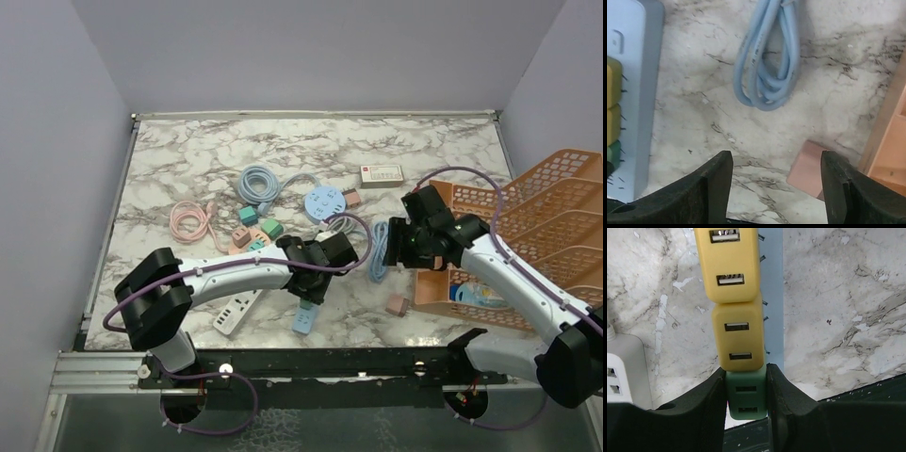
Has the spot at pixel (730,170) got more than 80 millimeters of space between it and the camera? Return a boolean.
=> true
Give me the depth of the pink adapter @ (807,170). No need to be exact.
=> 230 millimeters
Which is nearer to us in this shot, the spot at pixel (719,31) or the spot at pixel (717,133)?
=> the spot at pixel (719,31)
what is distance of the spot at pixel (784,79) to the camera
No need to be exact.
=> 211 millimeters
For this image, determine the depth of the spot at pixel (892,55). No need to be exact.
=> 194 millimeters
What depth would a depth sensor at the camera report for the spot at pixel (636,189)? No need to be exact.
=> 319 millimeters
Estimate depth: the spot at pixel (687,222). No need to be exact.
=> 82 millimeters
